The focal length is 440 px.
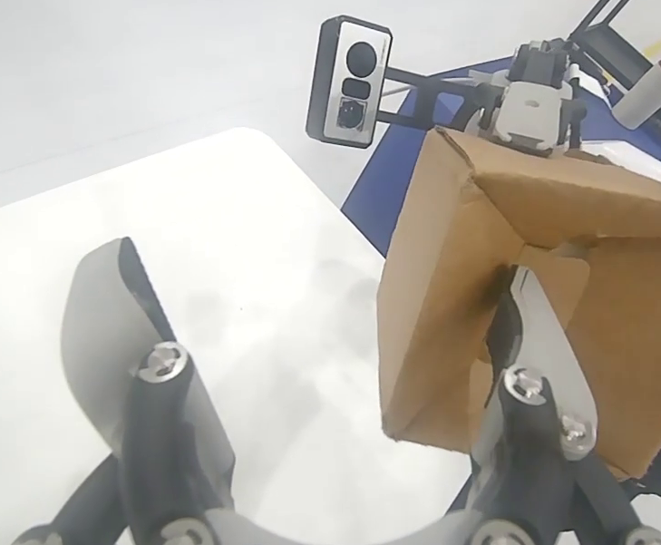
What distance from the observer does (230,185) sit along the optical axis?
634 millimetres

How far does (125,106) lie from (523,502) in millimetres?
1789

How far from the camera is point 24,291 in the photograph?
1.513 feet

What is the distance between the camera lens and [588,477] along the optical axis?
7.9cm

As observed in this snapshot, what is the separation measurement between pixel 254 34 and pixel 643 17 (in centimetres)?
434.5

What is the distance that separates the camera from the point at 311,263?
61.2 centimetres

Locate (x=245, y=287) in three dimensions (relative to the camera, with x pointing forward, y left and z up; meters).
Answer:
(0.556, 0.108, -0.018)

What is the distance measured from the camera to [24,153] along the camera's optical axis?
4.352ft

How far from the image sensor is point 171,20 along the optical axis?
1.887 meters

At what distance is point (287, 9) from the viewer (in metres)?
2.252

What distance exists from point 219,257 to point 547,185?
1.582ft

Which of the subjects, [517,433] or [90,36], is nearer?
[517,433]

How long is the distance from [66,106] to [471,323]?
1.719 metres

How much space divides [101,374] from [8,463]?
411 millimetres

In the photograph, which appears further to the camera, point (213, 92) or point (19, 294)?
point (213, 92)

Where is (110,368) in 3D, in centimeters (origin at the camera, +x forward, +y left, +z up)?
(8.5, 4.3, -1.9)

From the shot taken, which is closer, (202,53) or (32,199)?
(32,199)

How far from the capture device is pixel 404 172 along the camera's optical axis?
0.754 meters

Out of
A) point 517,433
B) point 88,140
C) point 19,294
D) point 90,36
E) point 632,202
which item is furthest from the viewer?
point 90,36

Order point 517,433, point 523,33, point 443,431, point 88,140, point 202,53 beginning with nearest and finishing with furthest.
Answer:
1. point 517,433
2. point 443,431
3. point 88,140
4. point 202,53
5. point 523,33

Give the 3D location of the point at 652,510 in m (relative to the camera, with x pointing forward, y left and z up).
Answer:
(1.426, -1.130, -0.841)

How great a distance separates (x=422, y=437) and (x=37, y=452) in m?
0.388

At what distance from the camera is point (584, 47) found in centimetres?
130.1
